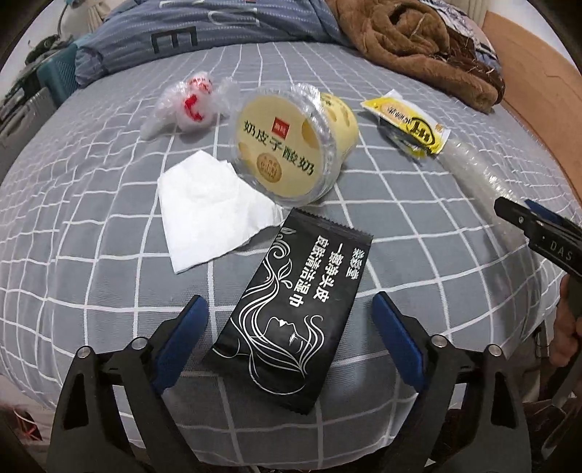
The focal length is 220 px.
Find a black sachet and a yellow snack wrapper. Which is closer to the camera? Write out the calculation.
Black sachet: at (277, 342), depth ~ 10.5 cm
Yellow snack wrapper: at (405, 115), depth ~ 21.6 cm
Depths: 10.5 < 21.6
Answer: black sachet
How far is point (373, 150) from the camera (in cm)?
20.5
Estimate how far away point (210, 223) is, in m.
0.14
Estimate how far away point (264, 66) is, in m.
0.35
